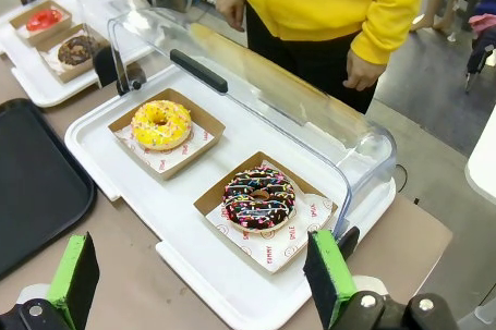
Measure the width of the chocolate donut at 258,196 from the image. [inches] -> 3.5 inches
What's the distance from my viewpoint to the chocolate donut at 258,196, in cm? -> 49.3 centimetres
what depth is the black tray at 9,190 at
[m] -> 0.565 metres
